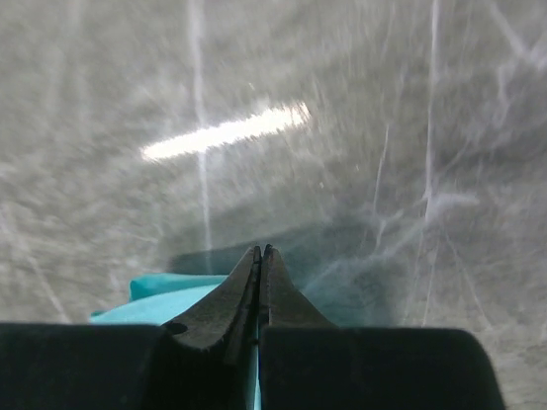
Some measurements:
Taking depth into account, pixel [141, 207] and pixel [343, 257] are 0.124 m apart.
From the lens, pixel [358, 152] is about 0.187 m away.
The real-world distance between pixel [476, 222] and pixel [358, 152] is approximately 0.064 m.
